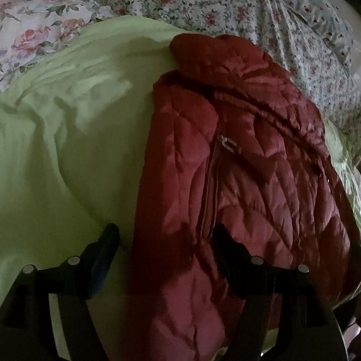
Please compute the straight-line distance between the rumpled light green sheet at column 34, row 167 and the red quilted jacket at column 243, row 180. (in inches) 9.0
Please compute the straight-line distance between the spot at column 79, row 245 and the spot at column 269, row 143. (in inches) 10.9
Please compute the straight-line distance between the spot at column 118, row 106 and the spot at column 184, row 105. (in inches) 3.4
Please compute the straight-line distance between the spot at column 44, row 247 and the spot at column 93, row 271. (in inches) 3.5
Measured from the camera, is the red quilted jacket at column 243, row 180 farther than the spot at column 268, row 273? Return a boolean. true
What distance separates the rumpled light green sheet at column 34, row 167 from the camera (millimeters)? 128
